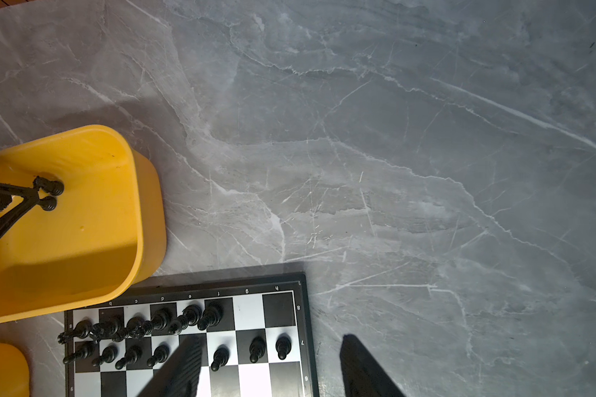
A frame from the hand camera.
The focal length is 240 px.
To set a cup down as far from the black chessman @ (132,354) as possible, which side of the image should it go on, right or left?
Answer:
Right
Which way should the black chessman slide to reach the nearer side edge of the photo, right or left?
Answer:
Left
